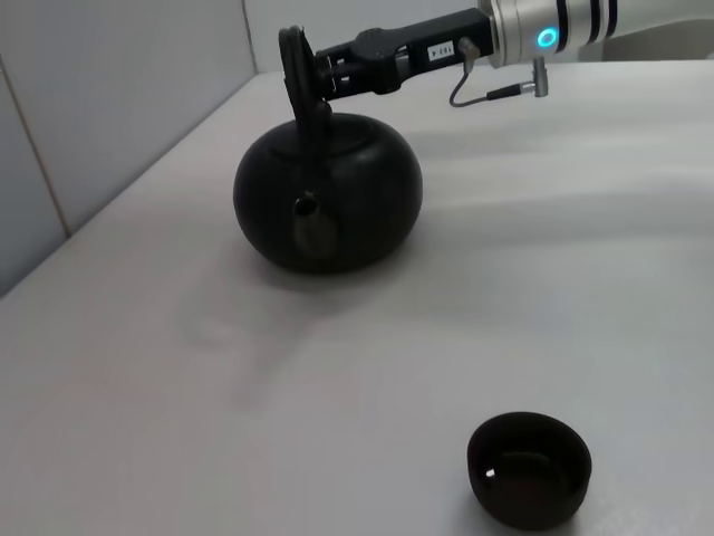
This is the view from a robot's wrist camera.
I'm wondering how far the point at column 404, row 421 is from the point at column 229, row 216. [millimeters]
~282 mm
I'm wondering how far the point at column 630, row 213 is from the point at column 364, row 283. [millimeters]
~206 mm
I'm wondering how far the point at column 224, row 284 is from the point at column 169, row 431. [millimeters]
~140 mm
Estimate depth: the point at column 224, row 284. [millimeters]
~488 mm
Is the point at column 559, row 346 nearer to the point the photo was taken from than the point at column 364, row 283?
yes
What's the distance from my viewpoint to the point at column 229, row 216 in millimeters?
~575 mm
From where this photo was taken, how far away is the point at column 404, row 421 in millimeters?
~359 mm
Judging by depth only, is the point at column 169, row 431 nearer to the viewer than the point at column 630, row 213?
yes
